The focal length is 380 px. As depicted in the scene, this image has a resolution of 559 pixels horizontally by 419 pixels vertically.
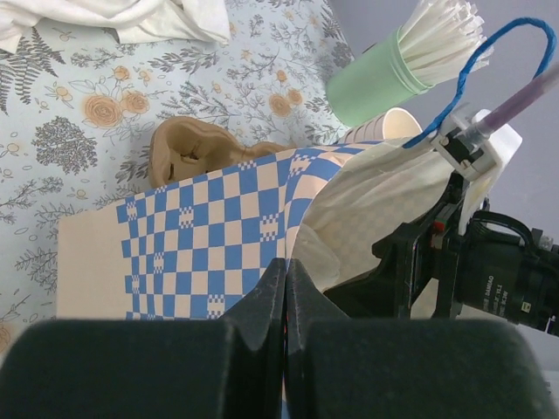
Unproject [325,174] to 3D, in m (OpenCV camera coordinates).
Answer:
(0.022, -0.017, 0.176)

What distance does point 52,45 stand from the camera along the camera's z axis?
1.375 feet

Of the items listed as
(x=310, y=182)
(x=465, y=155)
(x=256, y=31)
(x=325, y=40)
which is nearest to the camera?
(x=310, y=182)

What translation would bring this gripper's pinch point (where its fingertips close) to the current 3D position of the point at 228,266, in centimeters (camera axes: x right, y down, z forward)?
(-2.9, 0.9, 4.4)

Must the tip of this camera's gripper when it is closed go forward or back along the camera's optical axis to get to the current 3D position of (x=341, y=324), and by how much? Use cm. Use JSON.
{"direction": "back", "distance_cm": 11.4}

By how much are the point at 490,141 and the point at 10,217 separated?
0.40 m

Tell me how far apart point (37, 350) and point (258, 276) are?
5.73 inches

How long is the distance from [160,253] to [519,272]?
0.729 feet

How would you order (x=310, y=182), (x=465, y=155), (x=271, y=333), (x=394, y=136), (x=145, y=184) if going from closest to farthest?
(x=271, y=333) → (x=310, y=182) → (x=465, y=155) → (x=145, y=184) → (x=394, y=136)

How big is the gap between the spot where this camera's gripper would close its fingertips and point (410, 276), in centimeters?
10.8

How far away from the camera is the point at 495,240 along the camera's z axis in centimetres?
23.9

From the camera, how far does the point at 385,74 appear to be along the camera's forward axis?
575 mm

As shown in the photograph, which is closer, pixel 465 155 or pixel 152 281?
pixel 465 155

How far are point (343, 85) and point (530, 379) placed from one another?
65.5 cm

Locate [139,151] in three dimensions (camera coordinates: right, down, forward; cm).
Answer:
(-16.4, -6.8, 44.6)

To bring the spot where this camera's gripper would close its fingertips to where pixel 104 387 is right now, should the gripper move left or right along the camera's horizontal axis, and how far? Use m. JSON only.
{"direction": "left", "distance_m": 0.018}

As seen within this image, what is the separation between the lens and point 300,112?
618 millimetres

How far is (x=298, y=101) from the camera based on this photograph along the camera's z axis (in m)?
0.62

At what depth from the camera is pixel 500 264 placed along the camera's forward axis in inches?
9.05

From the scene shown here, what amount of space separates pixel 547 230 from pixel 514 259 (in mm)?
593

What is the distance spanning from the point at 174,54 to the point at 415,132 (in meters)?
0.34

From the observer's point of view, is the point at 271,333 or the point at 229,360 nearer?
the point at 229,360

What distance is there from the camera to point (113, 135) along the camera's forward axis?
0.43 metres

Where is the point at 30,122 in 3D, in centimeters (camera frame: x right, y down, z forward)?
(-25.2, -8.8, 38.8)

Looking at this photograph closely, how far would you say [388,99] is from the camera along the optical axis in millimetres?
606

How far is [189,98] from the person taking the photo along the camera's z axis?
0.50 meters

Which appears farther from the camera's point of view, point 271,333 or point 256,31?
point 256,31
